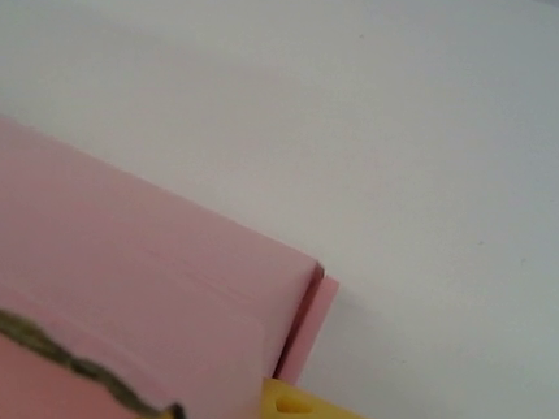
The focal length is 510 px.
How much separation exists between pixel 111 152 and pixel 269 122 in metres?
0.087

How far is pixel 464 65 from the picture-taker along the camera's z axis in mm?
359

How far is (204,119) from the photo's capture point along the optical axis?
272mm

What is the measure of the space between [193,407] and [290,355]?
0.110 metres

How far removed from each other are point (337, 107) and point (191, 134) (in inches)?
3.55

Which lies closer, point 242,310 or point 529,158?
point 242,310

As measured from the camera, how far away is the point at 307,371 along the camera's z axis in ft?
0.593

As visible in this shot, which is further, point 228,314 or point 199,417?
point 228,314

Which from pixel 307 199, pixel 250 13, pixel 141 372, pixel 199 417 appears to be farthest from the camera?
pixel 250 13

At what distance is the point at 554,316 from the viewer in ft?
0.714

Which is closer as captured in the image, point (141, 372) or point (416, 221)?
point (141, 372)

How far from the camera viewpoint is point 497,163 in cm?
28.6

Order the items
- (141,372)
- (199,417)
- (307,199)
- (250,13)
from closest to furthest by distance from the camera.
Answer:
1. (199,417)
2. (141,372)
3. (307,199)
4. (250,13)

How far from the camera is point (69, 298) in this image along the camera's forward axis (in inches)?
7.05

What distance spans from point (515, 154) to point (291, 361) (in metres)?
0.191

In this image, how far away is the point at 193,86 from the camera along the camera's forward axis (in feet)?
0.957

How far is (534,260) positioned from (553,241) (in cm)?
2.0

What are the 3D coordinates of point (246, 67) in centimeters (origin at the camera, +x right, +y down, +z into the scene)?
(-2.1, -8.9, 31.6)

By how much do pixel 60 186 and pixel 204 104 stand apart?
3.78 inches

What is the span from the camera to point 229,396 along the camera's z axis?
84 mm

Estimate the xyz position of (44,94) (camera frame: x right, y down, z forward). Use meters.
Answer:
(-0.127, -0.062, 0.265)

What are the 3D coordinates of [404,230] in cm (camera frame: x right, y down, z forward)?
(5.7, 1.0, 23.8)

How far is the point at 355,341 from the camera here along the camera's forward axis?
0.632ft
